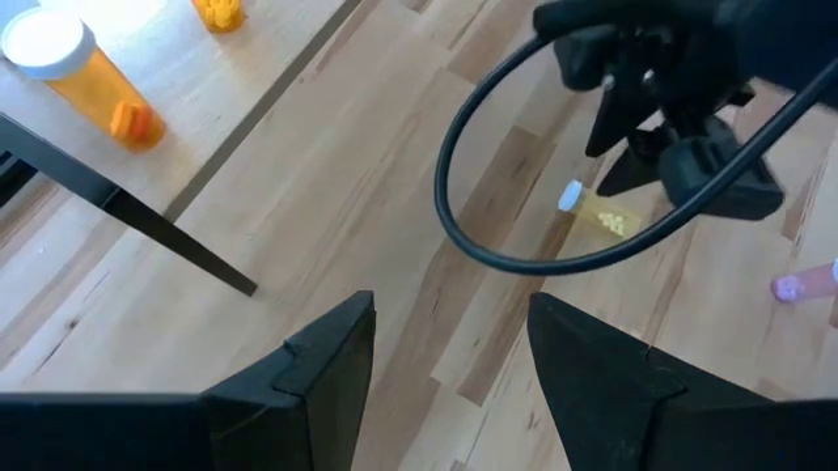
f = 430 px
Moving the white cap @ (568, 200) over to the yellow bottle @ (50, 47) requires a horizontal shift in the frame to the left.
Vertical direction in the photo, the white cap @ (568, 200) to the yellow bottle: up.
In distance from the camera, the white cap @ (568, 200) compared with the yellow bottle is farther.
